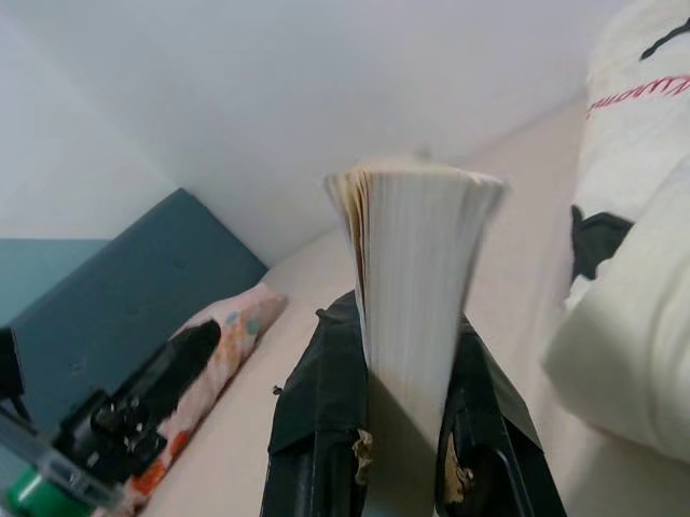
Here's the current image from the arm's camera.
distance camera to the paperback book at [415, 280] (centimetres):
7
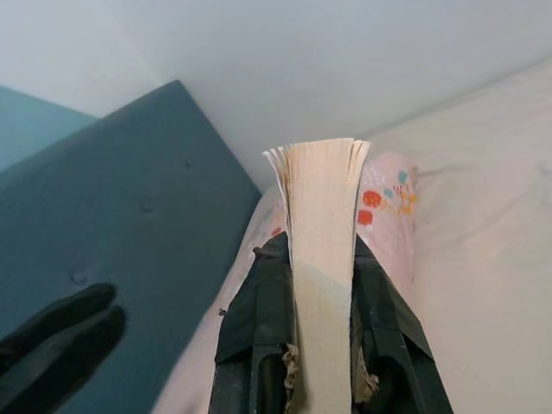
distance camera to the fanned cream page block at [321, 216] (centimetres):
9
